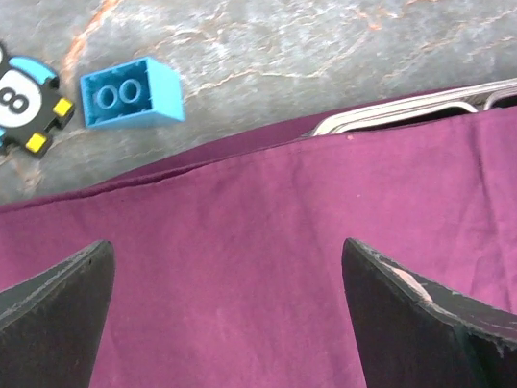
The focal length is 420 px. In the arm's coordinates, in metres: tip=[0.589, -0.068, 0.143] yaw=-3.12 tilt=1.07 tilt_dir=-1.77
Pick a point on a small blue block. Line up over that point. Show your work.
Small blue block: at (133, 91)
Where the gripper would land: (164, 251)
Offset right in the picture ~ -0.021 m
Offset up in the picture ~ 0.093 m
Picture right, in the arm's axes = (cos(yaw), sin(yaw)) = (cos(-3.12), sin(-3.12)) = (-1.000, -0.022)
Picture up, in the arm's axes = (-sin(yaw), cos(yaw)) = (0.022, -1.000)
Move = offset right * picture right + offset up * picture up = -0.021 * (-1.000, -0.022) + 0.093 * (0.022, -1.000) = (0.023, -0.093) m
New position = tip + move = (0.589, -0.068) + (0.023, -0.093) = (0.612, -0.161) m
Length of the move = sqrt(0.023**2 + (-0.093)**2) = 0.096 m
Lined up before the move (within 0.02 m)? 0.096 >= 0.02, so no
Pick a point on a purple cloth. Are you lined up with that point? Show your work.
Purple cloth: at (483, 195)
Where the gripper would land: (164, 251)
Offset right in the picture ~ 0.238 m
Offset up in the picture ~ 0.040 m
Picture right, in the arm's axes = (cos(yaw), sin(yaw)) = (cos(-3.12), sin(-3.12)) = (-1.000, -0.022)
Picture up, in the arm's axes = (-sin(yaw), cos(yaw)) = (0.022, -1.000)
Move = offset right * picture right + offset up * picture up = 0.238 * (-1.000, -0.022) + 0.040 * (0.022, -1.000) = (-0.237, -0.045) m
New position = tip + move = (0.589, -0.068) + (-0.237, -0.045) = (0.352, -0.113) m
Length of the move = sqrt((-0.237)**2 + (-0.045)**2) = 0.241 m
Lined up (within 0.02 m)? 0.241 >= 0.02, so no
